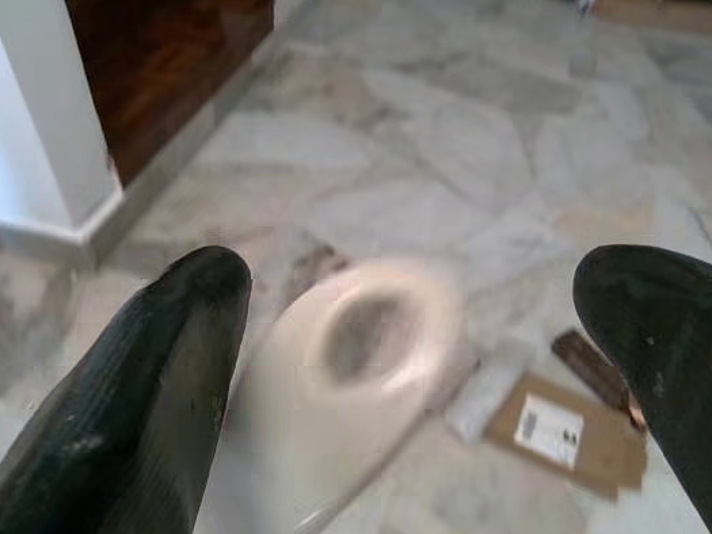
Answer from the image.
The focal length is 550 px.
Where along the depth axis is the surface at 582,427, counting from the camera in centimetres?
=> 94.8 centimeters
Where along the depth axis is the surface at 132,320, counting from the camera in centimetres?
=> 6.7 centimeters
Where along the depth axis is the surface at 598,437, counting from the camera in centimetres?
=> 94.0 centimeters
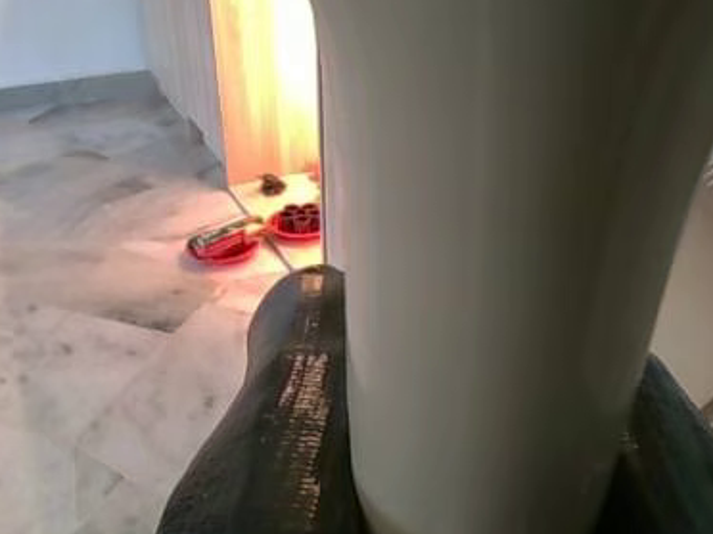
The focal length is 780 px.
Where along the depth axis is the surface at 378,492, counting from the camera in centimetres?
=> 6.1 centimeters
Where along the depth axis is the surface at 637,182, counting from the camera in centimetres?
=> 6.1 centimeters
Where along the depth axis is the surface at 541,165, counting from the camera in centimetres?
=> 6.0 centimeters
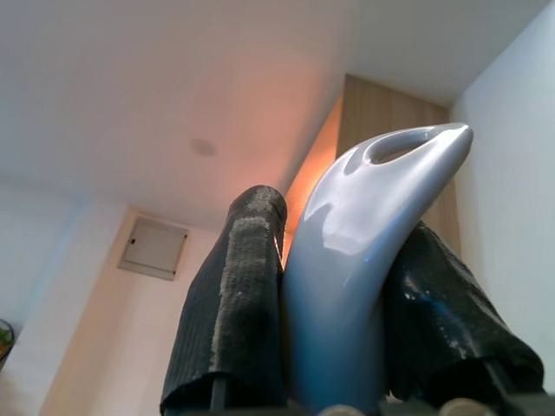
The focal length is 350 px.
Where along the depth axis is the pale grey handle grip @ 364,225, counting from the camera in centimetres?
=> 6.2 centimeters
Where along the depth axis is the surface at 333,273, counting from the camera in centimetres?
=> 6.1 centimeters
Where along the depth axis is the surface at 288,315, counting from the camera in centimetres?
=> 6.5 centimeters
